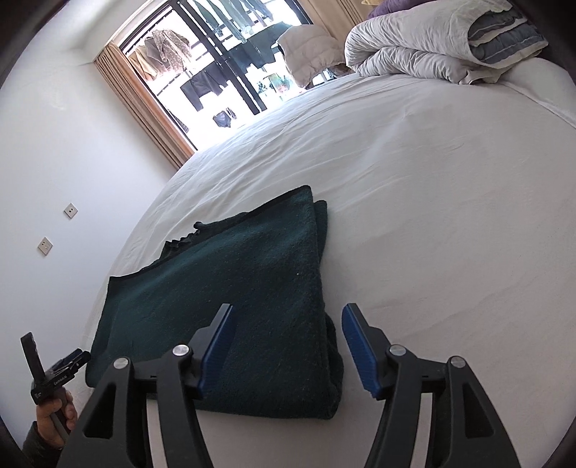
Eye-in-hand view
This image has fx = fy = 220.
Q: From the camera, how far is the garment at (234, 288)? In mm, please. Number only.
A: 203
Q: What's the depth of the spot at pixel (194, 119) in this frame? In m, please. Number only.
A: 2.858
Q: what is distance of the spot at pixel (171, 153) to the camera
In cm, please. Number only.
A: 200.9
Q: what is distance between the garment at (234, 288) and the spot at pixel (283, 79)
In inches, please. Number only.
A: 133.2
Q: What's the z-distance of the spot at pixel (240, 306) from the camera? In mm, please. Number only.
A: 183
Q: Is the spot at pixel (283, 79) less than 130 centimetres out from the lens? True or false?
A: False
